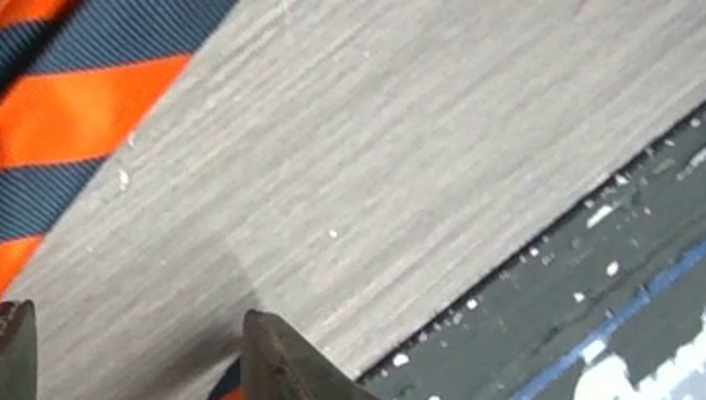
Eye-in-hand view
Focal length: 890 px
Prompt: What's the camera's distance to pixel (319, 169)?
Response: Depth: 25.4 centimetres.

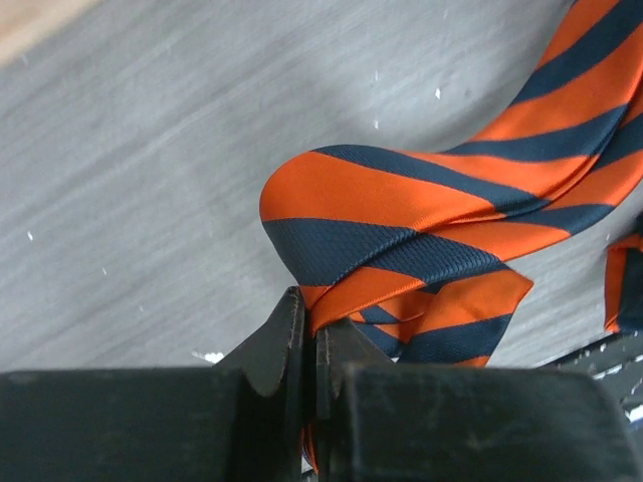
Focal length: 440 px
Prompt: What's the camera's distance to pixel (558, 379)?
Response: Depth: 3.4 centimetres.

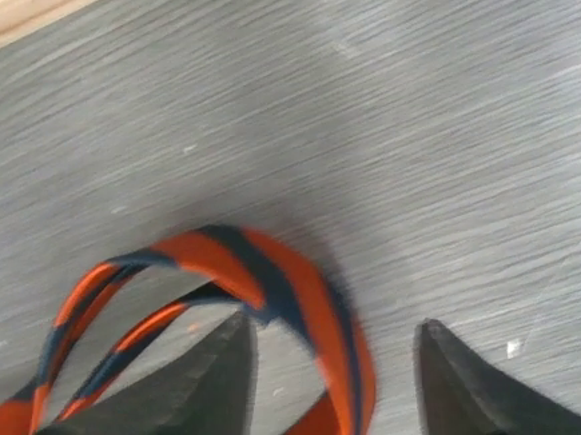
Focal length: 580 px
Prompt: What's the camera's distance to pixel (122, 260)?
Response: Depth: 25.3 centimetres.

